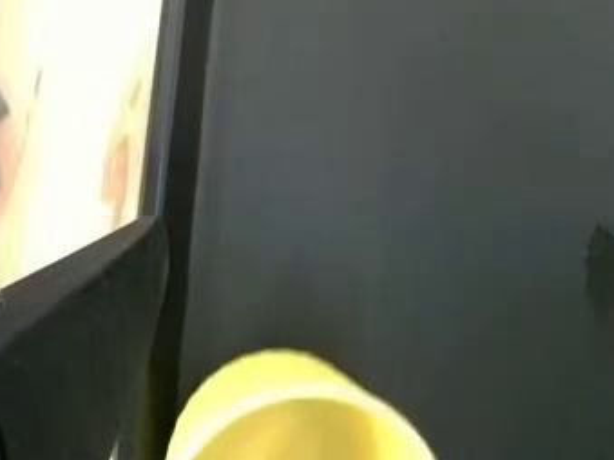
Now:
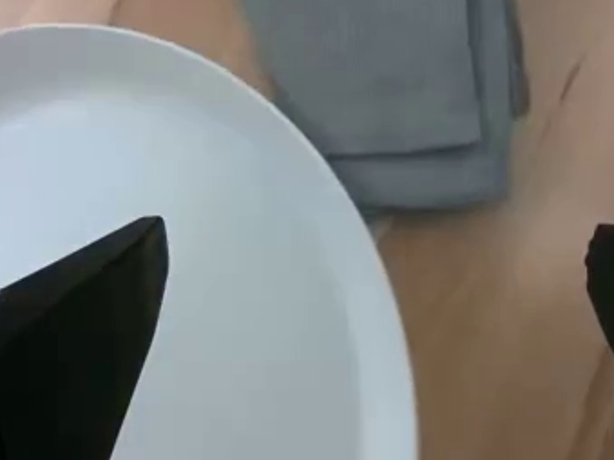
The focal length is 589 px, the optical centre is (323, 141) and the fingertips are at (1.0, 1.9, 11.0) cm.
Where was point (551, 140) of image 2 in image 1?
[33, 126]
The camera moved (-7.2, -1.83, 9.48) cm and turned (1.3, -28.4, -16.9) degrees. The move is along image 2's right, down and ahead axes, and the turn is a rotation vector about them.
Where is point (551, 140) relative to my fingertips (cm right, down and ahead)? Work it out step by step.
Match in image 1: (33, 126)
Lens distortion: small
Corrected for the turn = (33, 126) rotated by (-1.3, 28.4, 16.9) degrees = (355, 106)
Disparity in x = 355 - 551 = -196 px
Pixels from centre = 355 - 323 = 32 px
Depth = (focal length * move right - pixels from centre * move ahead) / disparity = (589 * (-7.2) - 32 * 9.48) / (-196) = (-4240.8 - 303.36) / (-196) = -4544.16 / (-196) = 23.2 cm
Right of the camera = (x - centre x) * depth / focal length = (551 - 323) * 23.2 / 589 = 9.0 cm
Down from the camera = (y - centre y) * depth / focal length = (140 - 141) * 23.2 / 589 = 0.0 cm
From the fingertips = (right, down, depth) - fingertips = (9.0, 0.0, 23.2) - (1.0, 1.9, 11.0) = (8.0, -1.9, 12.2) cm
Would closing now pinch that exact spot? no
